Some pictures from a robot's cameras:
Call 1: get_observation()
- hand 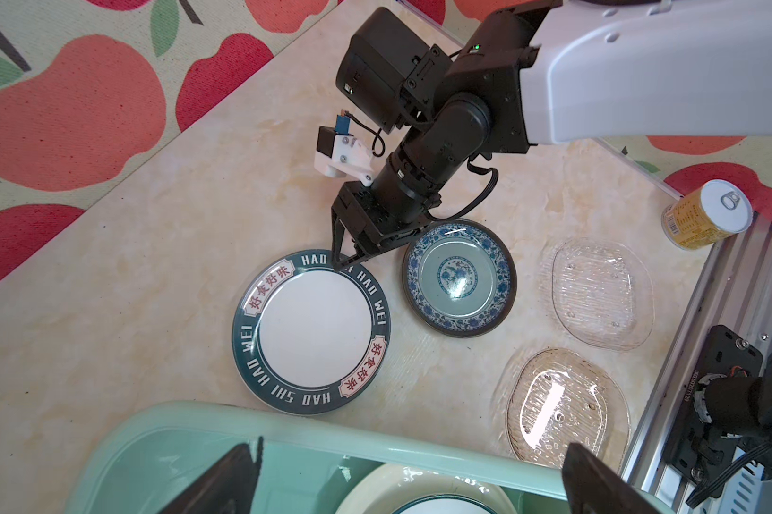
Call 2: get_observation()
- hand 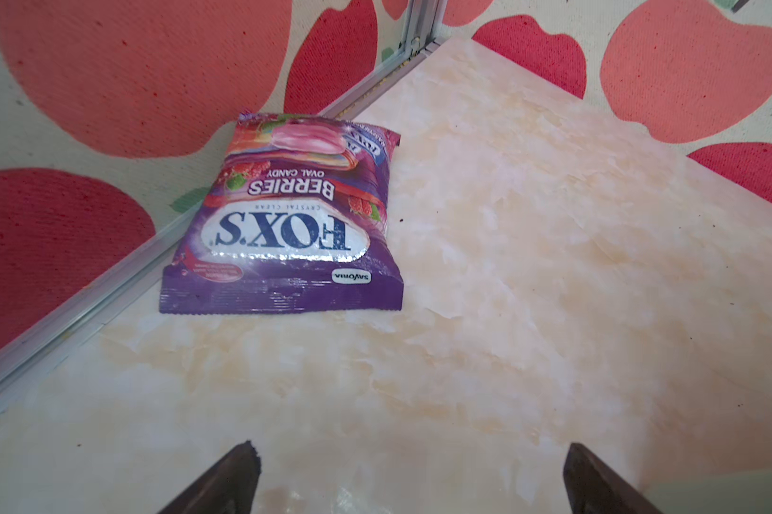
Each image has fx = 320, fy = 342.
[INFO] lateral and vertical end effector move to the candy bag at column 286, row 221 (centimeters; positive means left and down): (7.2, -3.2)
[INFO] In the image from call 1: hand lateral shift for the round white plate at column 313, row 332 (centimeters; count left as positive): 11.7
